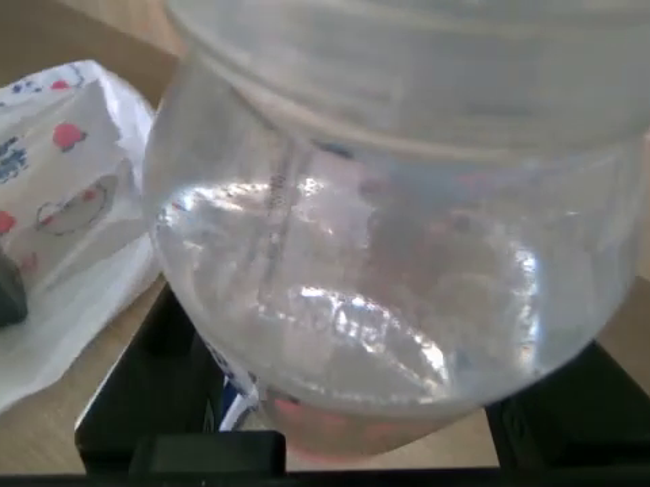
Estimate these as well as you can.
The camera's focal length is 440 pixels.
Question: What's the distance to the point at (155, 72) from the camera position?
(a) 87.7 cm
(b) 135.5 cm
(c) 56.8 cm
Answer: (c)

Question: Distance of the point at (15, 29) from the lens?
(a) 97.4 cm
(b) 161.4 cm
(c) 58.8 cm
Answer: (c)

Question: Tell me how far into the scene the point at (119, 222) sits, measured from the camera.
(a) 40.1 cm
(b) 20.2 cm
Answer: (a)

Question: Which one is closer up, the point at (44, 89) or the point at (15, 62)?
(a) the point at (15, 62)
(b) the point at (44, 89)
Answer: (b)

